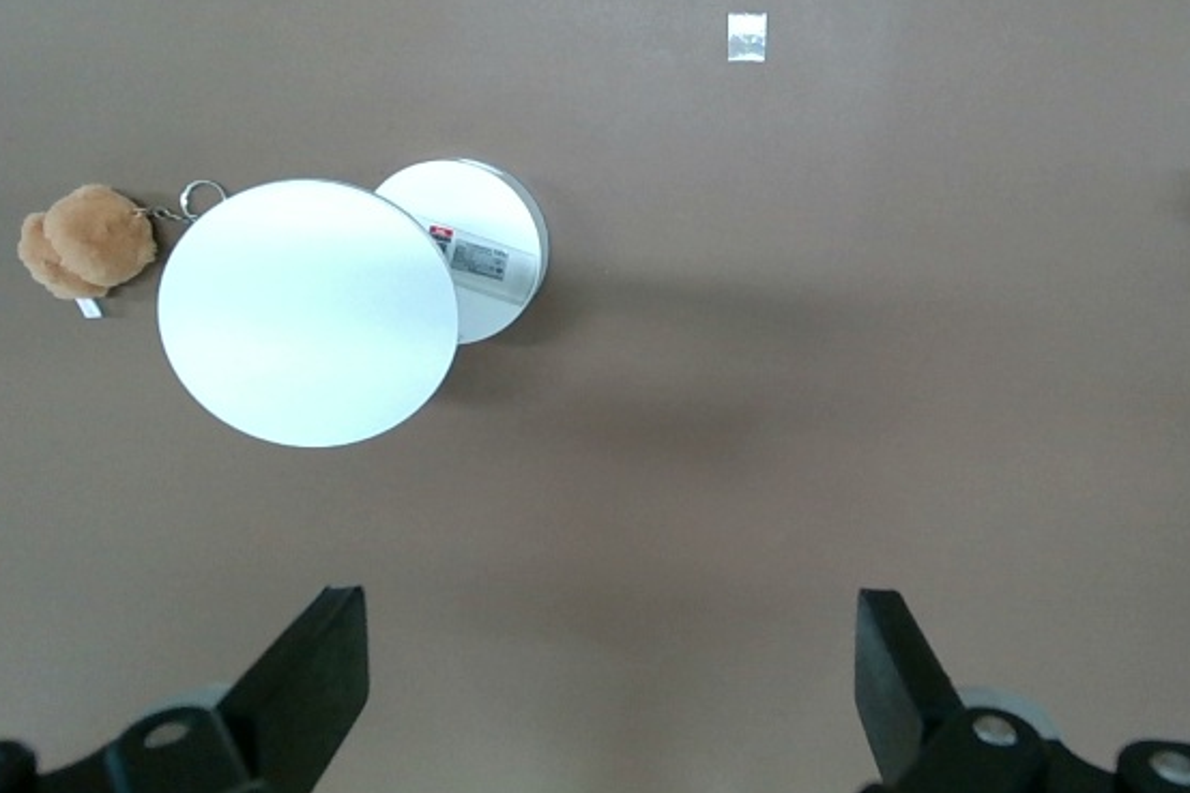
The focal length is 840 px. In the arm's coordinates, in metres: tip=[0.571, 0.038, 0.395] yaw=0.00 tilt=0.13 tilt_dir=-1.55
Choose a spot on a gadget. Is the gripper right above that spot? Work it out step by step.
Gadget: at (308, 312)
Where the gripper would land: (648, 252)
Offset right in the image: about -0.137 m
Offset up in the image: about 0.016 m, ignoring height (the point only appears below the landing spot because of the viewpoint)
Image right, in the arm's axes = (cos(yaw), sin(yaw)) = (cos(0.00), sin(0.00)) = (1.000, 0.000)
Image up, in the arm's axes = (-sin(yaw), cos(yaw)) = (0.000, 1.000)
Move = offset right * image right + offset up * image up = -0.137 * (1.000, 0.000) + 0.016 * (0.000, 1.000) = (-0.137, 0.016) m
New position = tip + move = (0.571, 0.038) + (-0.137, 0.016) = (0.434, 0.054) m
Length of the move = sqrt((-0.137)^2 + 0.016^2) = 0.138 m
Lined up (within 0.02 m)? 0.138 >= 0.02, so no
